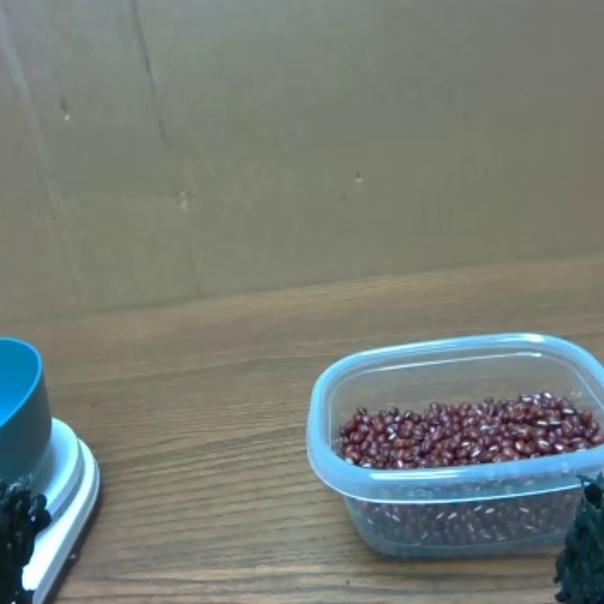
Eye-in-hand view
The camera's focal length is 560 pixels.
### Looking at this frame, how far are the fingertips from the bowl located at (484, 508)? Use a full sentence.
The separation between the fingertips and the bowl located at (484, 508) measures 19.2 centimeters.

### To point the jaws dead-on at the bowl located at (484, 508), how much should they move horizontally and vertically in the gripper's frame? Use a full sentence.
The in-plane displacement from the gripper axis to the bowl located at (484, 508) amounts to 8.2 centimeters right and 12.1 centimeters down.

